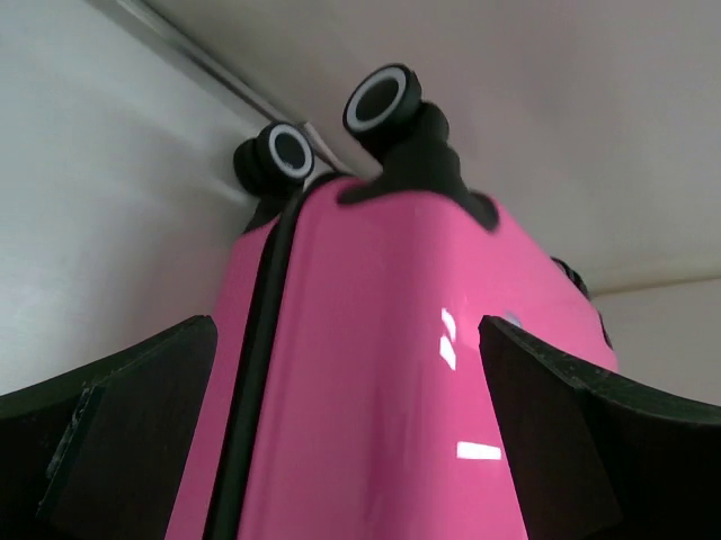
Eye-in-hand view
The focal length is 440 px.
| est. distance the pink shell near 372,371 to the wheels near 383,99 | 16.7 cm |
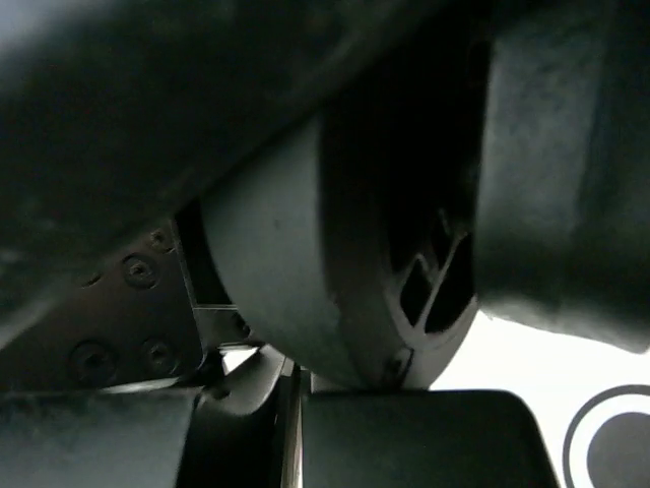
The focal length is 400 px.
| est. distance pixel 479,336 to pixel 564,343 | 4.7 cm |
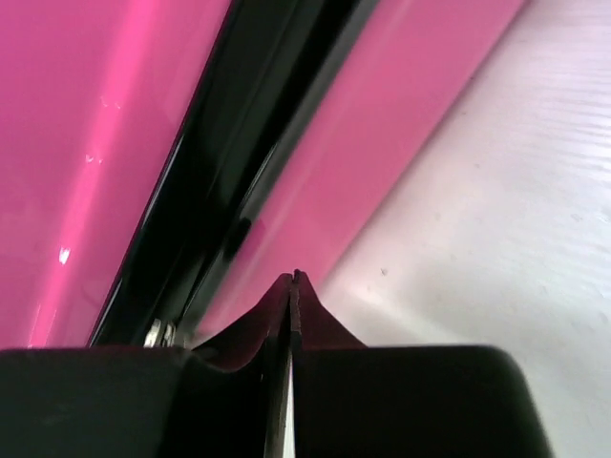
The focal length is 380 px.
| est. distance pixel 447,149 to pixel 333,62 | 9.1 cm |
